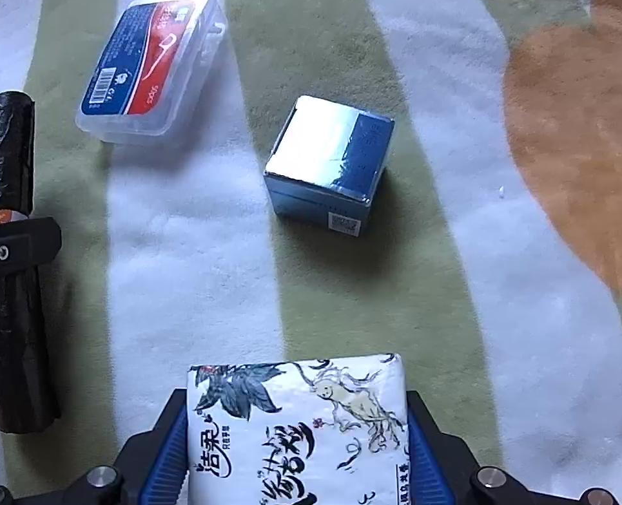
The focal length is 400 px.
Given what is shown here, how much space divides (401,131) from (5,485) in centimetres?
25.3

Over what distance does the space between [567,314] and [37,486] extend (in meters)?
0.24

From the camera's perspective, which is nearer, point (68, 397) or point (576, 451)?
point (576, 451)

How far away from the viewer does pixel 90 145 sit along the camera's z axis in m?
0.17

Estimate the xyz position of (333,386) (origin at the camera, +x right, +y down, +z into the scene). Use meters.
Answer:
(0.006, 0.036, 0.101)

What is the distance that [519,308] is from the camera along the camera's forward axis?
0.13 m

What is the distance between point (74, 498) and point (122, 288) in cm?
10.0

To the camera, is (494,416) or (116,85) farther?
(116,85)

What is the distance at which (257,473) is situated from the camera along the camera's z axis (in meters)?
0.09

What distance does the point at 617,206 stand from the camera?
0.14 m

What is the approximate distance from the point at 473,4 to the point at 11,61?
300mm

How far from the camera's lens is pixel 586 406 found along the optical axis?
4.63 inches

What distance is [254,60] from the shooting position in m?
0.17

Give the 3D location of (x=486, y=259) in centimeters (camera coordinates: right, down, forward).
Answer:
(6.8, 0.2, 14.3)

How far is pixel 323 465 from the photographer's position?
0.09 meters

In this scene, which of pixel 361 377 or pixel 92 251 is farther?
pixel 92 251

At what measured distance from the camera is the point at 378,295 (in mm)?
144

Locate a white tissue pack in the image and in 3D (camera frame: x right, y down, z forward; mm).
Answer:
(299,439), at (-3, 49, 95)
